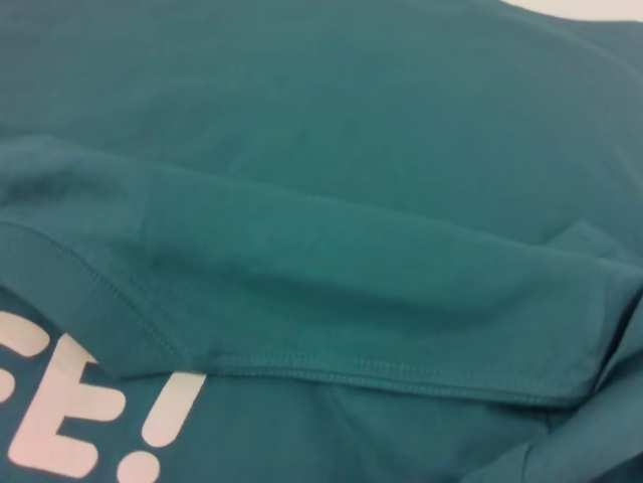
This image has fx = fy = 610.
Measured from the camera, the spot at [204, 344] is 23.2 centimeters away.
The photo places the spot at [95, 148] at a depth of 29.4 centimeters.
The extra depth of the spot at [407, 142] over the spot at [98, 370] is 9.4 centimeters.
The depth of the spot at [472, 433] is 22.5 centimeters.
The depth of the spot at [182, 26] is 35.9 centimeters.
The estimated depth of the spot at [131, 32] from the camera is 35.1 centimeters.
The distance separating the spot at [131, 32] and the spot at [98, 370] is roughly 21.1 centimeters.
